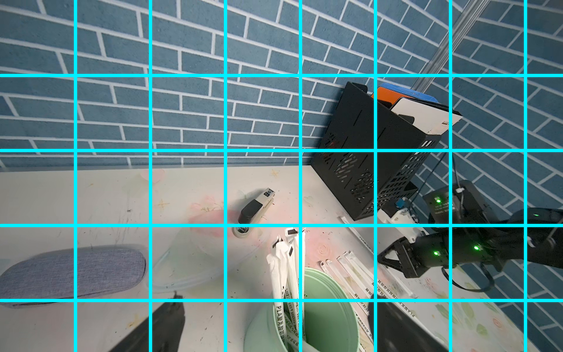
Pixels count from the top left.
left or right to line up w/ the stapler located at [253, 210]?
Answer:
left
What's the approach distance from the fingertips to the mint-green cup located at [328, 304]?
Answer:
10.1 centimeters
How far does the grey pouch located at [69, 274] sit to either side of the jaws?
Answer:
left: 28.8 centimeters
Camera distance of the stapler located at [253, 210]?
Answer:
42.4 centimeters
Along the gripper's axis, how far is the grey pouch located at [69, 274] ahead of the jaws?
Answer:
13.4 centimeters
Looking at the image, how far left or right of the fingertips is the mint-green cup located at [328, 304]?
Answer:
right: 6.9 centimeters
